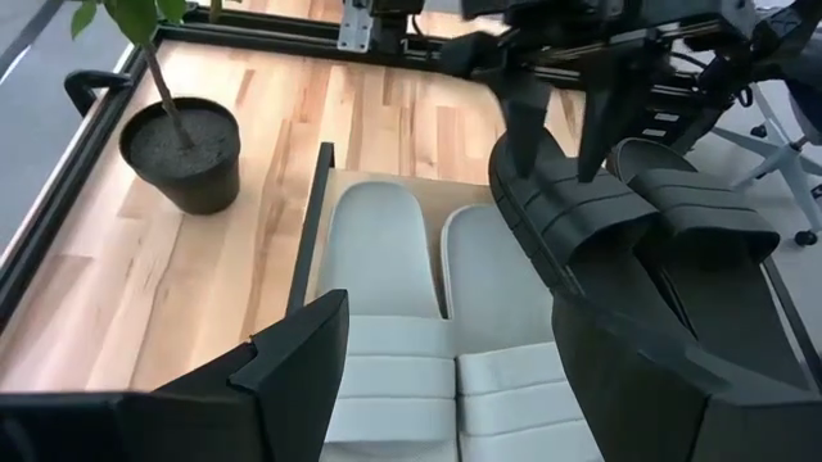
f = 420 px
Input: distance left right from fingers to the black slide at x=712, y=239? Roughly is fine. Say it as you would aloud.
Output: Right twenty-five centimetres
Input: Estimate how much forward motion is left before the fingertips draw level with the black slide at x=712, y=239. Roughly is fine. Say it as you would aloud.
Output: Twenty-five centimetres
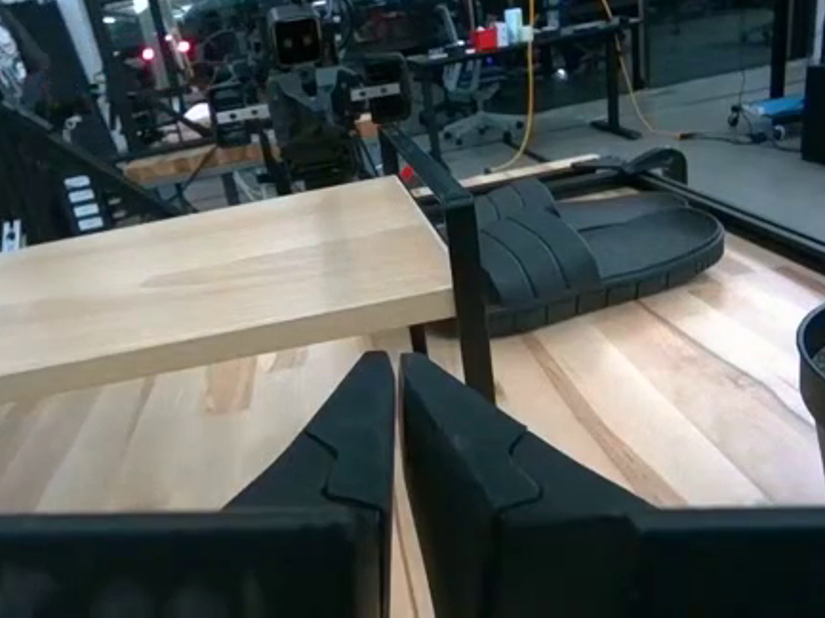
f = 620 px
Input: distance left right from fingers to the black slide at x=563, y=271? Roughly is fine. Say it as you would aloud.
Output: Right sixteen centimetres
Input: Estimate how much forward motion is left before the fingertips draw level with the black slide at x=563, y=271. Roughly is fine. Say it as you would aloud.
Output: Thirty-five centimetres
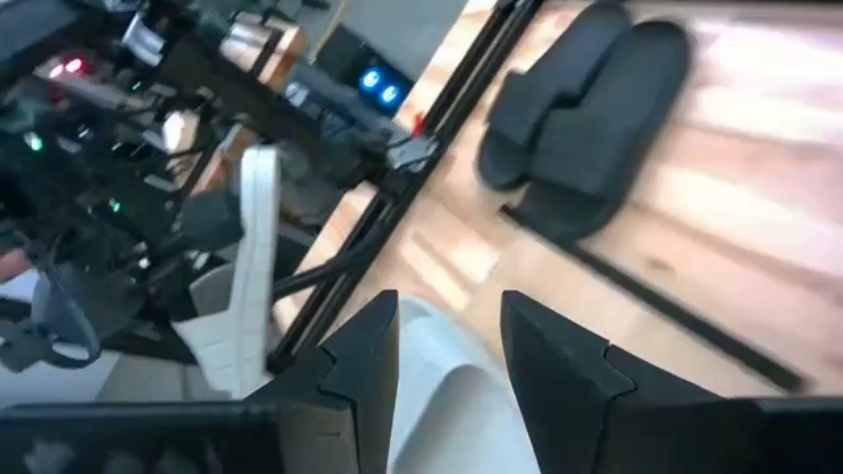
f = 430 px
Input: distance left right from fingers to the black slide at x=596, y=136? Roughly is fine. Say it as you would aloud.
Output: Right seventeen centimetres
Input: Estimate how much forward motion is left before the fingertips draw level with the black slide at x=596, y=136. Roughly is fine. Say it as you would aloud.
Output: Thirty-five centimetres
